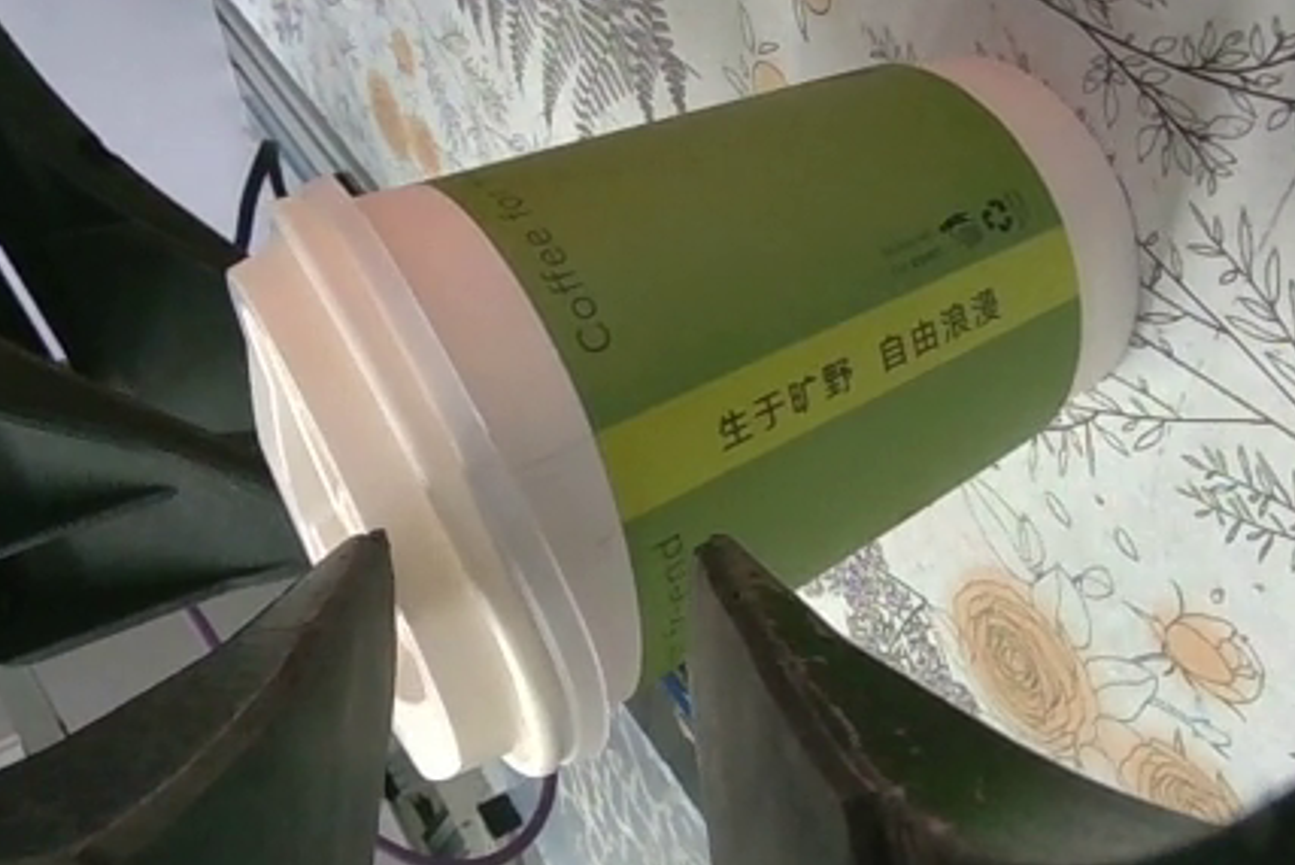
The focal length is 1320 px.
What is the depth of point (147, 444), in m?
0.218
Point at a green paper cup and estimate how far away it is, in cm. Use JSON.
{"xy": [717, 326], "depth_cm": 16.3}
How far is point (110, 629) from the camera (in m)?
0.238
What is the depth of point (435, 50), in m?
0.451
